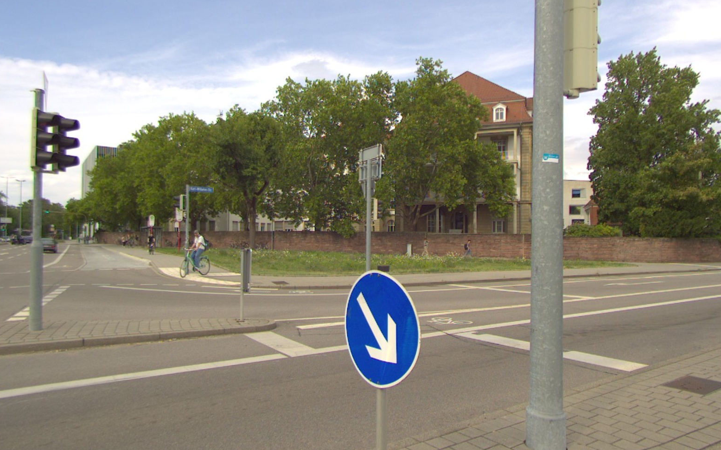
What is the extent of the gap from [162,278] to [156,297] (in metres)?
4.64

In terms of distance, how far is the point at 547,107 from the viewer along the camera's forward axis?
296 centimetres

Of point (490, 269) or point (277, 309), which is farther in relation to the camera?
point (490, 269)

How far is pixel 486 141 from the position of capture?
5038 cm

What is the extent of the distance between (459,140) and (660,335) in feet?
118

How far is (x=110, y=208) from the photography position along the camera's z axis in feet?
250

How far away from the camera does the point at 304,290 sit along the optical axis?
14.0 metres

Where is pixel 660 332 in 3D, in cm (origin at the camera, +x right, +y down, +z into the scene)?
(480, 167, 748)

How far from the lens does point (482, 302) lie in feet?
37.9

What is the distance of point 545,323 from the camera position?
839cm

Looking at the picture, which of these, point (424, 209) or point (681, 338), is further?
point (424, 209)

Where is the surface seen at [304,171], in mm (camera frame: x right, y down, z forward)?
(-6482, -5838, 52097)

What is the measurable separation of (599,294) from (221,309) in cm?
1089

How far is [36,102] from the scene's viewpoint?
6622 mm

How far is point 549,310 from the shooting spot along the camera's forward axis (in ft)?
33.4

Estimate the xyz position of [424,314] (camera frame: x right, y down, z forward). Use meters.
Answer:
(1.31, 1.77, 9.44)

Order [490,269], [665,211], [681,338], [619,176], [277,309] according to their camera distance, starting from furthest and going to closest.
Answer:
[619,176] → [665,211] → [490,269] → [277,309] → [681,338]

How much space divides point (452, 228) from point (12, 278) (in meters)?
46.7

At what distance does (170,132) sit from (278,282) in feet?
166

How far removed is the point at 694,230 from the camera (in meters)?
48.0

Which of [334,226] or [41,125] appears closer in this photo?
[41,125]

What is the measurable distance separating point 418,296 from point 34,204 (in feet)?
30.2

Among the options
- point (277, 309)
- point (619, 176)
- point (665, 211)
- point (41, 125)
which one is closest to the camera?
point (41, 125)
